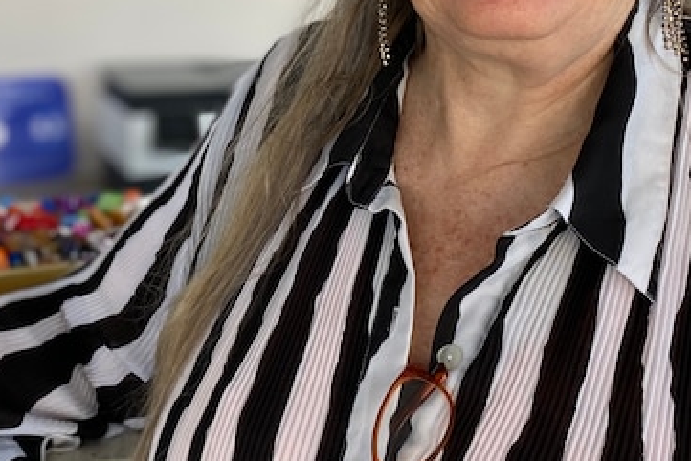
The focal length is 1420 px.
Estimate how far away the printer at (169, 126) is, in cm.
317.8
